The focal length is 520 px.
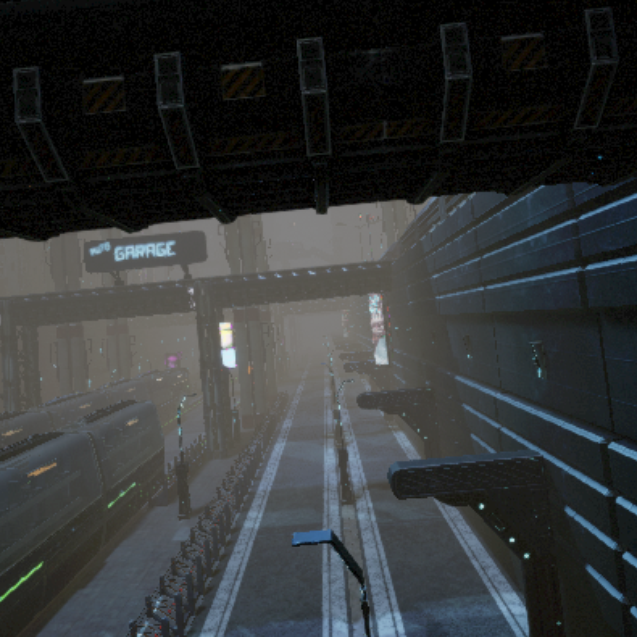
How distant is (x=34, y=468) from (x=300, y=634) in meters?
10.9

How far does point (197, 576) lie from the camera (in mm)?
17472

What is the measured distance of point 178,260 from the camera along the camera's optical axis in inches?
1272

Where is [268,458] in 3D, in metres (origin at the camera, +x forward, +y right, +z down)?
(34.17, -3.26, 9.00)

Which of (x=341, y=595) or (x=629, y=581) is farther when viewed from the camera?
(x=341, y=595)

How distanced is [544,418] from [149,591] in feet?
46.9

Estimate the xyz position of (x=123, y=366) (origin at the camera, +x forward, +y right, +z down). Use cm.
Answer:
(5554, -2092, 504)

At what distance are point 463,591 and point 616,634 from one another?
253 inches

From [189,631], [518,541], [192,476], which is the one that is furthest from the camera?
[192,476]

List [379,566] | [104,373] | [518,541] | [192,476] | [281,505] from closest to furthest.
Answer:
[518,541]
[379,566]
[281,505]
[192,476]
[104,373]

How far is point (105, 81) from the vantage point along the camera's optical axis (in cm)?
477

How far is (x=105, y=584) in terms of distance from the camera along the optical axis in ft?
62.1

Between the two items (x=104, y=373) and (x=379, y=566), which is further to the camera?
(x=104, y=373)

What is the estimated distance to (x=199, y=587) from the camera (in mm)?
17483

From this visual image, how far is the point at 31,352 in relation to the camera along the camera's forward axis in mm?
37806

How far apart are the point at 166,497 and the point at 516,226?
2212cm

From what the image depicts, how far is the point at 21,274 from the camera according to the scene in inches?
2996

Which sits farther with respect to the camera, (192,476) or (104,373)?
(104,373)

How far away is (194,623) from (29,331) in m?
29.2

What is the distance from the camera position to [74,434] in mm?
21931

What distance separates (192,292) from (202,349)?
412 centimetres

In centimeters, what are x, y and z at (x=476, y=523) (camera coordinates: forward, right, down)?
(2034, 602, 774)

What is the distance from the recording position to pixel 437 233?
20395mm
